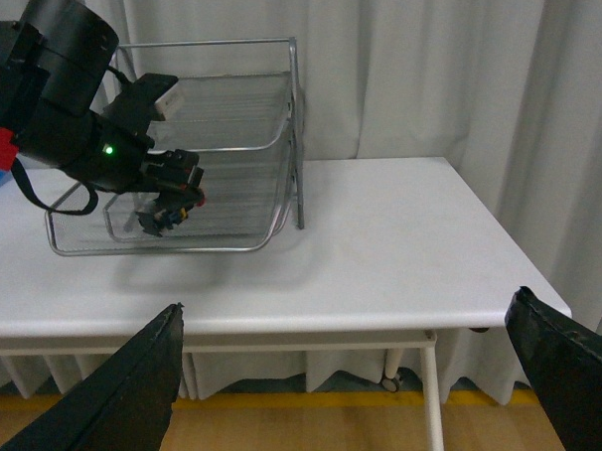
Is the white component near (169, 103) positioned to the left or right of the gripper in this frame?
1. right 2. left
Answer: 2
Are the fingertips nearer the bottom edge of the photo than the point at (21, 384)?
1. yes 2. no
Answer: 2
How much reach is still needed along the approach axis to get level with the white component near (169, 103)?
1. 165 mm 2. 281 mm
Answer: 2
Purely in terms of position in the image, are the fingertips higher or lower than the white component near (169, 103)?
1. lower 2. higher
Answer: 1
